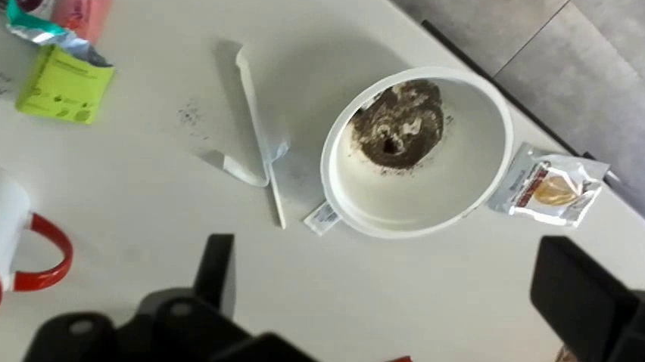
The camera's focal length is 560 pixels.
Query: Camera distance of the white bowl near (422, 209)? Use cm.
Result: Estimated at 49.7 centimeters.
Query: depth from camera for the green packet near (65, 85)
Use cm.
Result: Approximately 39.4 centimeters.
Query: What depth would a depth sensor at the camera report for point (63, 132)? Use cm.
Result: 44.1 centimeters or so.
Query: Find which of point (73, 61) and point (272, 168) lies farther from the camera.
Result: I'd go with point (272, 168).
